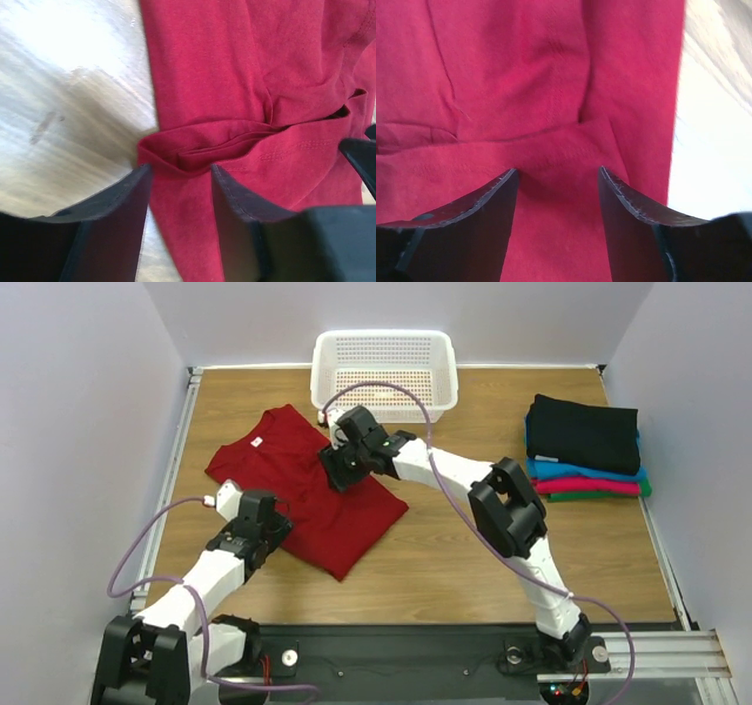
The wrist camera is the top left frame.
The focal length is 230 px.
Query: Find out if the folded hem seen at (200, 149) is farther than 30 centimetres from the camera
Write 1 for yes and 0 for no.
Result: 0
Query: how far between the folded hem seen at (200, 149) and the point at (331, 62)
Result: 13.3 centimetres
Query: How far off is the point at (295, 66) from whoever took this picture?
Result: 17.4 centimetres
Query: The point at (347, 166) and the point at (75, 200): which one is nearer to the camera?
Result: the point at (75, 200)
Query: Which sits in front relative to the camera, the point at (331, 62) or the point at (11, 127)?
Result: the point at (11, 127)
